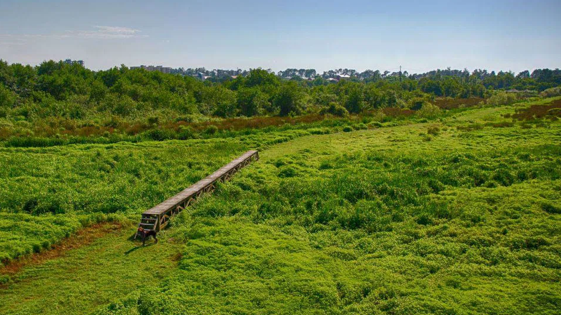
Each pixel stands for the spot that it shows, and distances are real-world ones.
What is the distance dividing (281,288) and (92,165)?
1622 centimetres

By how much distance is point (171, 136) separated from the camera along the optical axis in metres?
31.1

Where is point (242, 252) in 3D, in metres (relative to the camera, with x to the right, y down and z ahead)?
(-1.26, 2.98, 10.94)

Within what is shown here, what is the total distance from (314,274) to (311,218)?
12.7 ft

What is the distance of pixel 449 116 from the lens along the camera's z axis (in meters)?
49.8

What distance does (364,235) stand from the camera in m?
12.5

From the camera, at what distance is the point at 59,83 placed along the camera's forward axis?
55.3m

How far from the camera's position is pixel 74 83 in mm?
56637

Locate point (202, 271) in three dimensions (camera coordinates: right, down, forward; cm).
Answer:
(-226, 324, 981)

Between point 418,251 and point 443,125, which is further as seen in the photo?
point 443,125

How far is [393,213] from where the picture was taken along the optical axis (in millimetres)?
14045

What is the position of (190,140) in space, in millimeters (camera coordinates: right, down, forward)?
(-8122, -1549, 29797)

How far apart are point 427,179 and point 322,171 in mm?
5373

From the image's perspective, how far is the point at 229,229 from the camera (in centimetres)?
1251

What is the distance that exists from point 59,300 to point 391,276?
870 cm

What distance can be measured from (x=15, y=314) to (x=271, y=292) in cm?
624

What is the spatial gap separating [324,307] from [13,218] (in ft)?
40.7

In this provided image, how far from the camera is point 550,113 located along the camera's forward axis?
48.0 metres

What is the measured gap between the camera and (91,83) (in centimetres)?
6099

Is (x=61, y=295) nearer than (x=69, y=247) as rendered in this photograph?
Yes

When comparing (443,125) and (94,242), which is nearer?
(94,242)

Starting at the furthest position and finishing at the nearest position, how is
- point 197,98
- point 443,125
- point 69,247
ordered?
point 197,98
point 443,125
point 69,247

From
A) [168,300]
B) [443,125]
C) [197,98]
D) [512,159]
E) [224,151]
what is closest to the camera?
[168,300]
